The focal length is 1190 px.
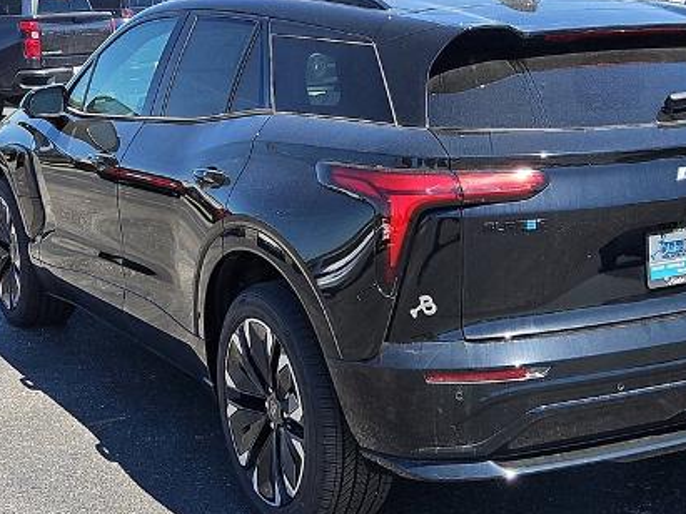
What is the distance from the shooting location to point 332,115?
375 centimetres

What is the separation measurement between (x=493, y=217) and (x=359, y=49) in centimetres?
87

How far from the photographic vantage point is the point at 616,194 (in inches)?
130

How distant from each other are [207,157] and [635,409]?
5.71 feet

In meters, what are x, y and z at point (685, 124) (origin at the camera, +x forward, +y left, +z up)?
(3.49, -1.02, 0.40)

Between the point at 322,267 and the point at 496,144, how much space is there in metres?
0.62

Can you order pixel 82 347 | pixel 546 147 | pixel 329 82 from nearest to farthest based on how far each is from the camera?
pixel 546 147 < pixel 329 82 < pixel 82 347

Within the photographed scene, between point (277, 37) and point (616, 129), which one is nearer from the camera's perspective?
point (616, 129)

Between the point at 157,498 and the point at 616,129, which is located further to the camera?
the point at 157,498

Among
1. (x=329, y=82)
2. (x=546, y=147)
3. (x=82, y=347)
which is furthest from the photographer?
(x=82, y=347)

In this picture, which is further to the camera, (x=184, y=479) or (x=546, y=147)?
(x=184, y=479)

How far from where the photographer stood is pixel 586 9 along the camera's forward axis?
3977 millimetres

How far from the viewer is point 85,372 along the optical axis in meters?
5.68

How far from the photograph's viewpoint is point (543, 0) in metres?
4.14

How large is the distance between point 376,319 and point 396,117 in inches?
24.1

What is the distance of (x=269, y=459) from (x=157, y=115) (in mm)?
1556

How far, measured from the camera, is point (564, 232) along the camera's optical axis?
325 centimetres

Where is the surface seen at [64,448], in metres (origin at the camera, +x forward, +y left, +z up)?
(4.73, 1.09, -0.75)

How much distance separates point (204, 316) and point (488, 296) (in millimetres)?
1386

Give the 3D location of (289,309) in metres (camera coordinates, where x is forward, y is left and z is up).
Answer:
(3.71, 0.17, -0.16)

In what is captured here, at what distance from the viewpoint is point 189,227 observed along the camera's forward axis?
4260 mm

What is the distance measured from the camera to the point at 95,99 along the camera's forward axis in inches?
214

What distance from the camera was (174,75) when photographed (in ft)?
15.6
